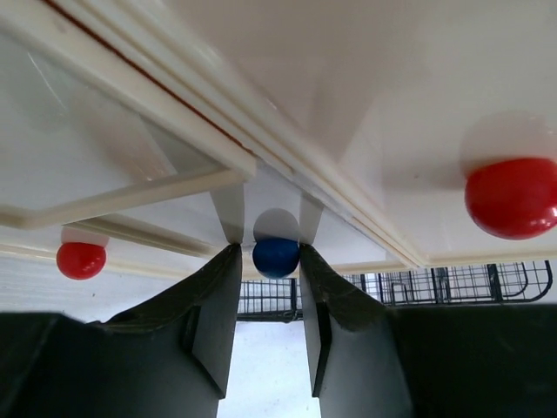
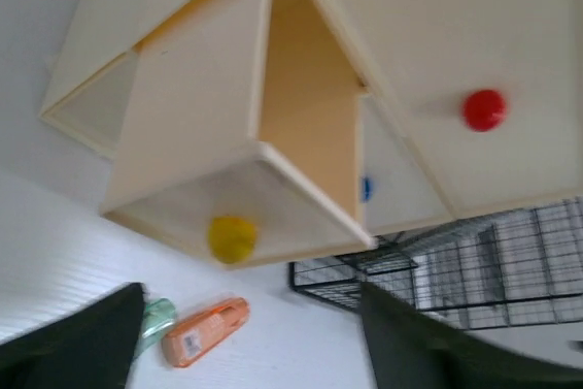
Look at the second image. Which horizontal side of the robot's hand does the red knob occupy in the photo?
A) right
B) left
A
